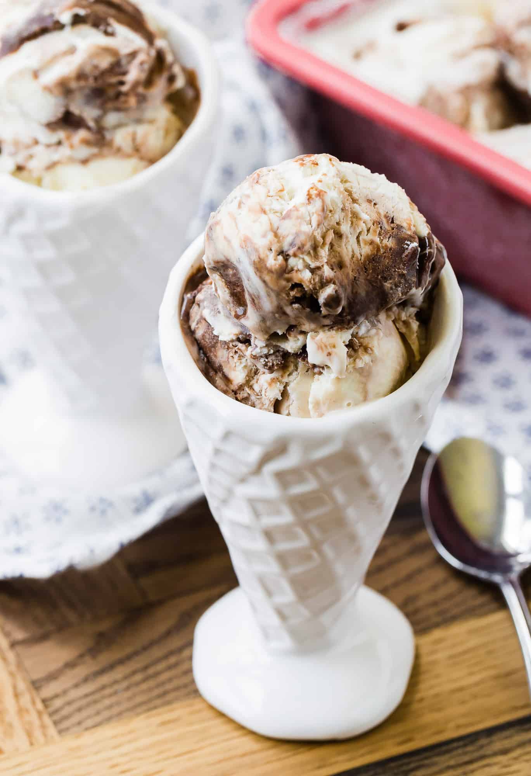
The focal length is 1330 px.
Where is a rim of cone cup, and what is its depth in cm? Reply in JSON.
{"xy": [343, 416], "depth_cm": 34.2}
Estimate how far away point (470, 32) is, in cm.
60.2
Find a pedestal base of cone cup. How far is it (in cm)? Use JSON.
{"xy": [308, 676], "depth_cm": 46.0}
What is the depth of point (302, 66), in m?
0.591
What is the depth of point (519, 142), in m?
0.579
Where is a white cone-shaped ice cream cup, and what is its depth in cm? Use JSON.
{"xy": [303, 540], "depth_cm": 38.5}
